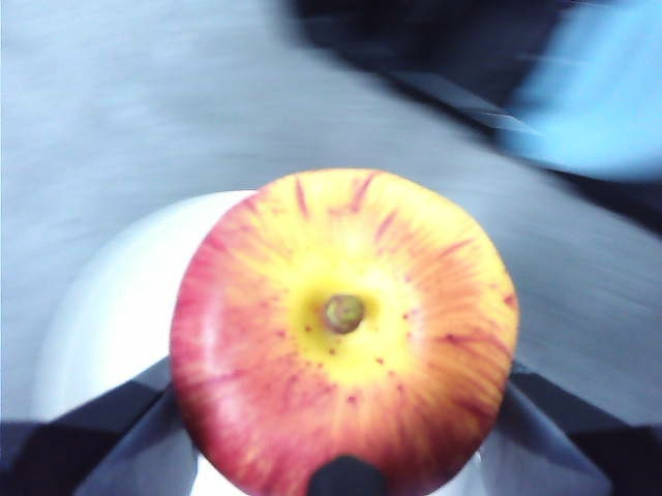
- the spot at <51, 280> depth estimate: 28.7 cm.
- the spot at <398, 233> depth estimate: 9.7 cm.
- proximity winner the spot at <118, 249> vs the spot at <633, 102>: The spot at <633, 102>.
